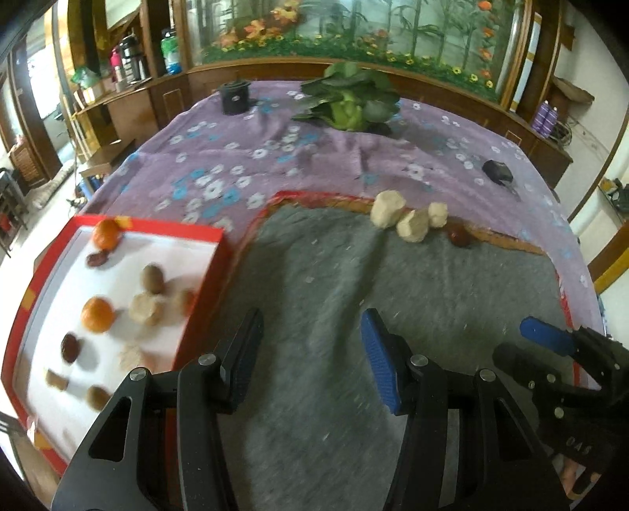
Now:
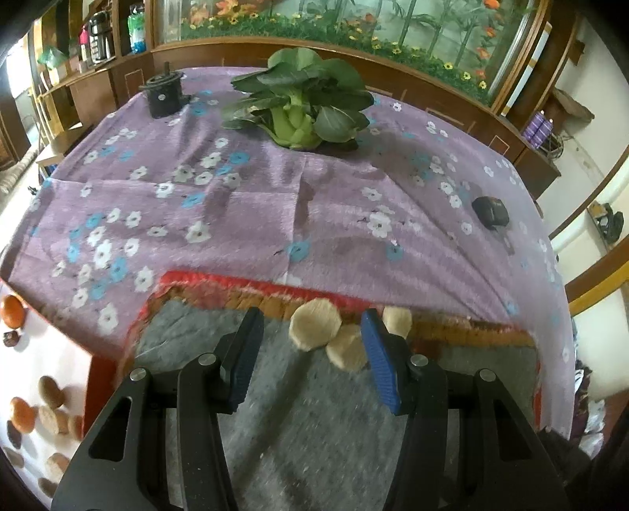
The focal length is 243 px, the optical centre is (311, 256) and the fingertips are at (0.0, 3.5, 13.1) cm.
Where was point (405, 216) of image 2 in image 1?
[432, 166]
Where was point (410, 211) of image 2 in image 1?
[435, 164]
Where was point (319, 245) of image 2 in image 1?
[381, 177]
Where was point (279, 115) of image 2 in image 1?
[337, 108]
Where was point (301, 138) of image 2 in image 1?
[354, 123]
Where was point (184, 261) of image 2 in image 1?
[289, 187]
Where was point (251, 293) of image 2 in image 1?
[342, 199]
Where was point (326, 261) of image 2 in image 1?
[387, 185]
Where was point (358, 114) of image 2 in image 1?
[393, 105]
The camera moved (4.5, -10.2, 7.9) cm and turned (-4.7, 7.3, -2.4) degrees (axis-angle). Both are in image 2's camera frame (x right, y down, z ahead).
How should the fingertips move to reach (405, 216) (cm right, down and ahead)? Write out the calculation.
Match in image 1: (432, 166)
Lens distortion: too large to triangulate
Estimated depth ≈ 21.5 cm
Right of the camera ≈ 8.8 cm
Down from the camera ≈ -3.8 cm
From the fingertips = (right, down, depth) - fingertips = (8.8, -3.8, 21.5) - (0.0, 3.5, 13.1) = (8.8, -7.3, 8.4) cm
Between the fingers? no
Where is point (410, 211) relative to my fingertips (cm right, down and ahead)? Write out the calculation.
Match in image 1: (435, 164)
Lens distortion: too large to triangulate
Estimated depth ≈ 22.3 cm
Right of the camera ≈ 9.7 cm
Down from the camera ≈ -4.5 cm
From the fingertips = (right, down, depth) - fingertips = (9.7, -4.5, 22.3) - (0.0, 3.5, 13.1) = (9.7, -8.0, 9.2) cm
Between the fingers? no
